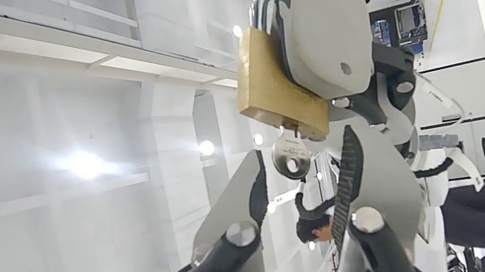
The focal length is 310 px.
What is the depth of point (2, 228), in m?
2.325
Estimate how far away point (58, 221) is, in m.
2.689
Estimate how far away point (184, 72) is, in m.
3.642
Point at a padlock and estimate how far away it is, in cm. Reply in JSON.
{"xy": [270, 83], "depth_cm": 11.6}
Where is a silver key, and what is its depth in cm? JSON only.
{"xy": [293, 156], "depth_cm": 12.7}
